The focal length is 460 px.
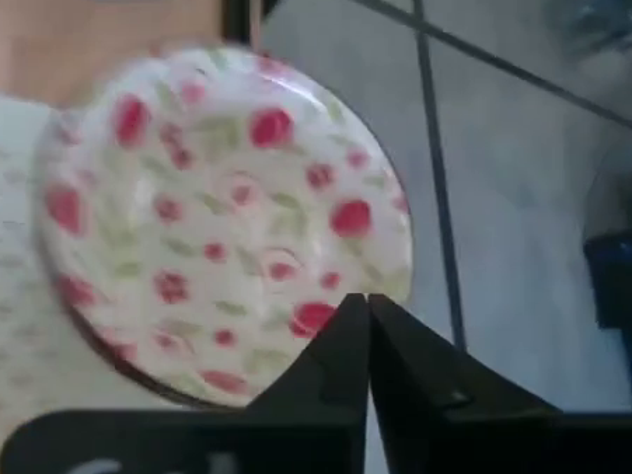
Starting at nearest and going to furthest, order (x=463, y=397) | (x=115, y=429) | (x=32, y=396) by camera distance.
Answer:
(x=115, y=429) → (x=463, y=397) → (x=32, y=396)

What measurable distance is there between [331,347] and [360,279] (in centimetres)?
11.2

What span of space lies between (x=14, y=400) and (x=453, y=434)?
6.52 inches

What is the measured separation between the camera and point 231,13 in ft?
1.373

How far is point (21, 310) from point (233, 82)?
0.119 m

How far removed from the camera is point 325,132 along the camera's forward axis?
0.636 feet

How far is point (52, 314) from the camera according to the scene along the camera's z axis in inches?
6.80

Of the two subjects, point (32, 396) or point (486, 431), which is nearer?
point (486, 431)

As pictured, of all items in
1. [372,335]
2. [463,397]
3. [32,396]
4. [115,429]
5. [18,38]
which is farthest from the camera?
[18,38]

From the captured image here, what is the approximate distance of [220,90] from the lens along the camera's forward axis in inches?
7.09

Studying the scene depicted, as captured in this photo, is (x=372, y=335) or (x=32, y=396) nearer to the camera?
(x=372, y=335)

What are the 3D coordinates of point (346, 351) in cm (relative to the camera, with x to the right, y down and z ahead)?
(0.5, 1.8, 7.3)

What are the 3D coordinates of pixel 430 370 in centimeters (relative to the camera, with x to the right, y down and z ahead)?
(1.7, 2.0, 6.7)

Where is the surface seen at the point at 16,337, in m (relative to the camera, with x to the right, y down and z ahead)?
(-0.110, 0.037, 0.163)

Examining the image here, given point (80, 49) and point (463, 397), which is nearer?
point (463, 397)

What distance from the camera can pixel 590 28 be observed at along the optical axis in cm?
303.1

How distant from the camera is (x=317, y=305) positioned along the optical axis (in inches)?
7.11

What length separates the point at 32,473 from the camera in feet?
0.112

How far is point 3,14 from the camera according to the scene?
0.305 metres

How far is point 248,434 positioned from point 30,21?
379 mm

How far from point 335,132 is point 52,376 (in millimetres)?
147

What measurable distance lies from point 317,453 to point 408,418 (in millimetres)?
40

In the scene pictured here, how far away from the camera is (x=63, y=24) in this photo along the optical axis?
1.076ft
